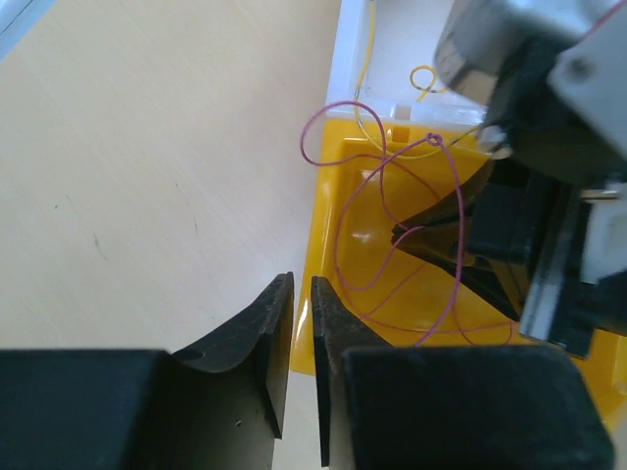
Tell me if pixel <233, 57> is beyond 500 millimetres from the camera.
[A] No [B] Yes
[A] No

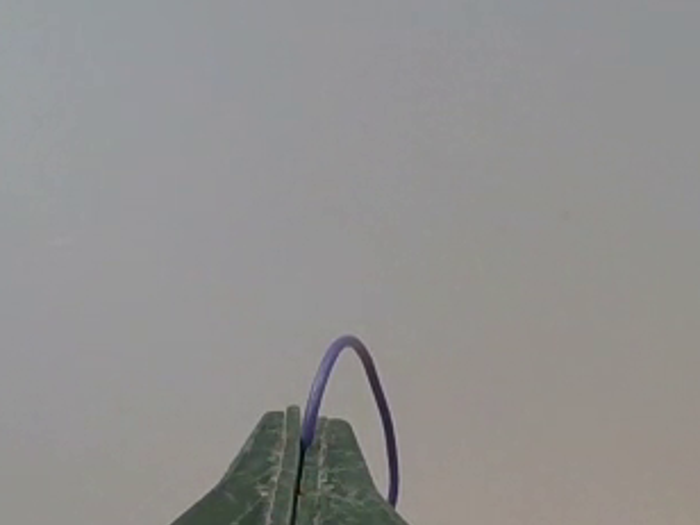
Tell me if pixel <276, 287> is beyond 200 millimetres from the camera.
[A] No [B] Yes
[B] Yes

